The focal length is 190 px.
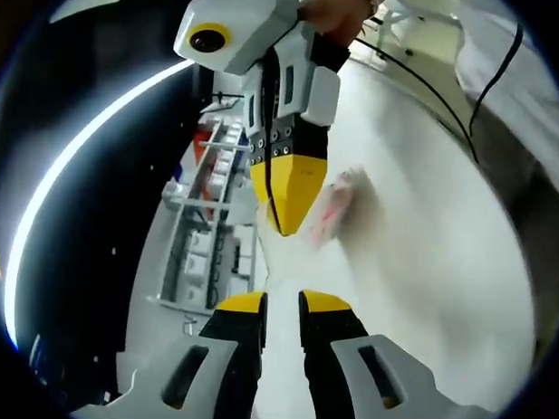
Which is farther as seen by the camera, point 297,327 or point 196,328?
point 196,328

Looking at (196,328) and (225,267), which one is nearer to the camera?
(196,328)

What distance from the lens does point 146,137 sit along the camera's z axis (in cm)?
261.5

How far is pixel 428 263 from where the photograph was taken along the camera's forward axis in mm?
81

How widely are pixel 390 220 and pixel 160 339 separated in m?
3.203

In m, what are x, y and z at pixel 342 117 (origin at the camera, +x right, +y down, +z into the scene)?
(0.079, -0.117, 0.215)

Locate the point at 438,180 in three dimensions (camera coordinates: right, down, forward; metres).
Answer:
(0.089, -0.016, 0.080)

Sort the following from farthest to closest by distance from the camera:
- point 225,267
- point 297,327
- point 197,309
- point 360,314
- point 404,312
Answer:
1. point 225,267
2. point 197,309
3. point 297,327
4. point 360,314
5. point 404,312

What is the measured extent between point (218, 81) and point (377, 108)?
20.145ft

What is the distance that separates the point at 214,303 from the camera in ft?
8.178

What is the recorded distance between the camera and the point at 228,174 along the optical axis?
135.58 inches

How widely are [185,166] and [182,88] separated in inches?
76.45

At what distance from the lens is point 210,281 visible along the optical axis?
2.645 metres

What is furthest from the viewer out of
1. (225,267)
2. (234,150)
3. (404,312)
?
(234,150)

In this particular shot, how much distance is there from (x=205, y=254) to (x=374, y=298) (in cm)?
249.8

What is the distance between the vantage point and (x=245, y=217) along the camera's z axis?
5.029 feet

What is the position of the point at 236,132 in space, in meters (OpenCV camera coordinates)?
(-0.997, -1.753, 4.070)

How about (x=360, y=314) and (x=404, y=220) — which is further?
(x=360, y=314)

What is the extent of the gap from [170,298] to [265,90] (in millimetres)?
2877

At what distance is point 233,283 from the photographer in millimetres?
2462

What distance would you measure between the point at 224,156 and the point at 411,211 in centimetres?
390.9

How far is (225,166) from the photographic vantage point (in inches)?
138.61

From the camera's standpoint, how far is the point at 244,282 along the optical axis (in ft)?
8.276
